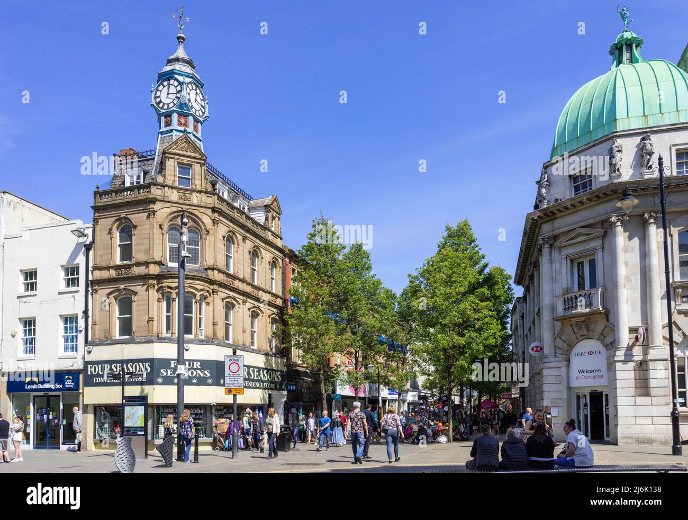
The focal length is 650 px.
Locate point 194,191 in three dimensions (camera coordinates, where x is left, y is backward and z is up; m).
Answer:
(7.47, -32.59, 3.43)

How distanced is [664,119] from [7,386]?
34784mm

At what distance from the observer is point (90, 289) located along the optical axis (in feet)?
104

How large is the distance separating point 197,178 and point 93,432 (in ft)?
43.1

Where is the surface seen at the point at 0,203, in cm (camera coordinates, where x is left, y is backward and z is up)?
(1842, -3494, 305)

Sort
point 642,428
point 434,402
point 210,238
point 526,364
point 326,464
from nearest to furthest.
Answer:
point 326,464, point 642,428, point 210,238, point 526,364, point 434,402

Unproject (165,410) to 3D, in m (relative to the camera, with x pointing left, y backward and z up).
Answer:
(8.31, -30.33, -6.98)

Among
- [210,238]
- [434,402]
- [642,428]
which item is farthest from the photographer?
[434,402]

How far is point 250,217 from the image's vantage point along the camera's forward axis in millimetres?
38312

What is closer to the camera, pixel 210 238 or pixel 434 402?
pixel 210 238

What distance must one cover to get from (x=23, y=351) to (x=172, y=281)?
30.8ft

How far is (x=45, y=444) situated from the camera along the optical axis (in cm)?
3203

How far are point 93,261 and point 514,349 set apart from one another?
5552cm

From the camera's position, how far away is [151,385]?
2958cm

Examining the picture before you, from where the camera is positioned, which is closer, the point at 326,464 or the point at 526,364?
the point at 326,464

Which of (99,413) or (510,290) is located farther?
(510,290)

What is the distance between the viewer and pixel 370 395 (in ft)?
203

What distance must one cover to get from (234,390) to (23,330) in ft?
51.9

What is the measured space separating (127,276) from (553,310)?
69.2ft

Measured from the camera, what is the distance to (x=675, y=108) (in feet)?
101

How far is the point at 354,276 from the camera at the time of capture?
132ft

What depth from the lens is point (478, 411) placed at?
58344mm

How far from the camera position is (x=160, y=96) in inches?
1475
